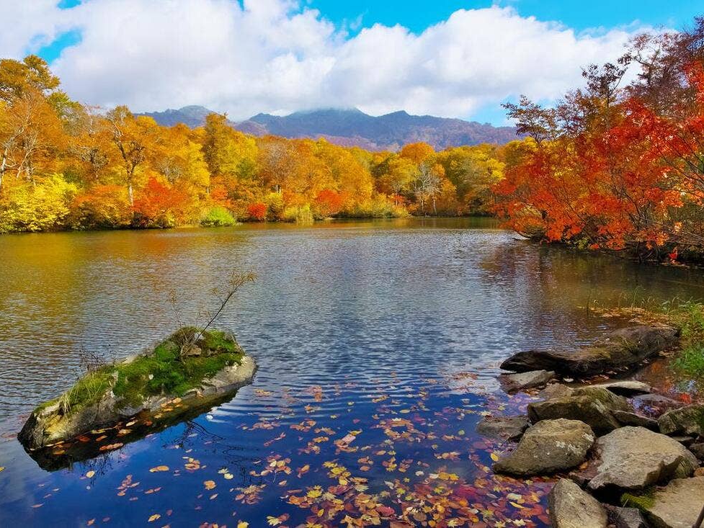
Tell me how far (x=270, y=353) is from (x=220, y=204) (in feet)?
182

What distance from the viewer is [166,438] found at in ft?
23.3

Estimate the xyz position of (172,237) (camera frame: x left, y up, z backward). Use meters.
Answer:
(15.85, 2.35, -41.30)

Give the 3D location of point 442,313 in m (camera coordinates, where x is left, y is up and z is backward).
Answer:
(-2.81, -1.55, -14.58)

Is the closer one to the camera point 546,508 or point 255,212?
point 546,508

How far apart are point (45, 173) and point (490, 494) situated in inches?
2228

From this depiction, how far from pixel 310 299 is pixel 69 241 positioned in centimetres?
2866

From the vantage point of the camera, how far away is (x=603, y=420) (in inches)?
265

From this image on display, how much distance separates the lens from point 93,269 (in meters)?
22.6

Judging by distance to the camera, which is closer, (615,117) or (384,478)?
(384,478)

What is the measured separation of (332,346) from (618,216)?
16.3m

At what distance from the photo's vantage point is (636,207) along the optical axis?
56.1ft

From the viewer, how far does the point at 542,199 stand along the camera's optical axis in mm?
26900

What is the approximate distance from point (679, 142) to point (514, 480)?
34.6 feet

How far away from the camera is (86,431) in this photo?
285 inches

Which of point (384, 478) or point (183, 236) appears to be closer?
point (384, 478)

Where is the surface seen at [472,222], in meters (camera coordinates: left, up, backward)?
(-15.92, 5.44, -61.92)

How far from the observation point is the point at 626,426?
6.41 metres

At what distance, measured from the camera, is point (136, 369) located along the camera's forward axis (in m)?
8.32

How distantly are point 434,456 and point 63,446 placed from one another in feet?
17.5

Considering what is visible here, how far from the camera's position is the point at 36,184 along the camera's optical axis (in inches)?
1819

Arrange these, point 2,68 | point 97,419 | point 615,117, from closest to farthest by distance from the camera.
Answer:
point 97,419 → point 615,117 → point 2,68

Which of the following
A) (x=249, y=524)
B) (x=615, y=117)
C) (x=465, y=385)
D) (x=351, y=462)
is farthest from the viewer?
(x=615, y=117)
